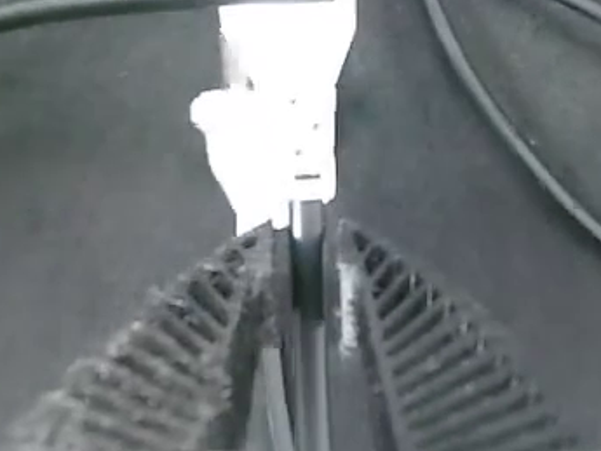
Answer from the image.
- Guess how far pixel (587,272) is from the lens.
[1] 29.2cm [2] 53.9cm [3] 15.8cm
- [3]
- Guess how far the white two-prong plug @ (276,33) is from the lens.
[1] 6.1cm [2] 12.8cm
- [2]
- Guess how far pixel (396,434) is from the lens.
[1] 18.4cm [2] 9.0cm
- [2]
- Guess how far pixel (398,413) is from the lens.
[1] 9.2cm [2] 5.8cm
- [1]
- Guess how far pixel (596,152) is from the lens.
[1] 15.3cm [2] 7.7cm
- [1]
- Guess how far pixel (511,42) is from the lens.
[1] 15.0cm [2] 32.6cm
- [1]
